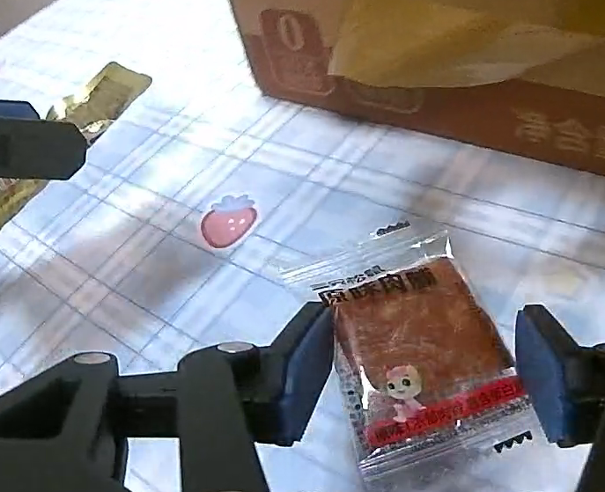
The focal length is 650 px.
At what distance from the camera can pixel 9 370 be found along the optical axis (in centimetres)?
22.8

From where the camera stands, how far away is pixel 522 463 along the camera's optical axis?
14.2cm

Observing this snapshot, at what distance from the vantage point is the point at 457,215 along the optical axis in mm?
229

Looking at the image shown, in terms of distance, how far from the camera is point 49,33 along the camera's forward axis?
0.48 metres

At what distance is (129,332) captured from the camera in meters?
0.23

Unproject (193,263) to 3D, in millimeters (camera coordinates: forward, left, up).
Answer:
(246, 41, -7)

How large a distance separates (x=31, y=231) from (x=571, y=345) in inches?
9.91

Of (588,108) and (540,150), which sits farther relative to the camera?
(540,150)

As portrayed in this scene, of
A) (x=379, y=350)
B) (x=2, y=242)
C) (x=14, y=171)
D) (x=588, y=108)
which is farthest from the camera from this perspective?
(x=2, y=242)

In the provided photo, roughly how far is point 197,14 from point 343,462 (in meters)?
0.34

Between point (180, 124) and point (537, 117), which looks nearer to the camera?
point (537, 117)

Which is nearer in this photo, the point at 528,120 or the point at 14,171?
the point at 14,171

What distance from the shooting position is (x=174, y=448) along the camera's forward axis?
0.18 meters

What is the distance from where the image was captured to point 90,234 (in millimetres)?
275

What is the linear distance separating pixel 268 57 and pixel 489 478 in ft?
0.70

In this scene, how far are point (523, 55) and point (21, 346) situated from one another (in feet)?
0.68

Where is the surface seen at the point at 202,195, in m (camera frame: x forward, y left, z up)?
(0.274, 0.042, 0.020)

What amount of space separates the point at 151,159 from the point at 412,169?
128 mm

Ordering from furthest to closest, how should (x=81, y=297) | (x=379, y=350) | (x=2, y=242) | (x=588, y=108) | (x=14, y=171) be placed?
(x=2, y=242)
(x=81, y=297)
(x=588, y=108)
(x=14, y=171)
(x=379, y=350)

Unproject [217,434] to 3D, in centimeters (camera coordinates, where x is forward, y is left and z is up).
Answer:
(7.9, 1.1, -2.3)

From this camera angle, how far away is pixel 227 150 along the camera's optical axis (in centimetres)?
29.5

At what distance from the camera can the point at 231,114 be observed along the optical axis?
31.6 centimetres

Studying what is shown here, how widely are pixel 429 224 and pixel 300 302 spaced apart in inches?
2.08
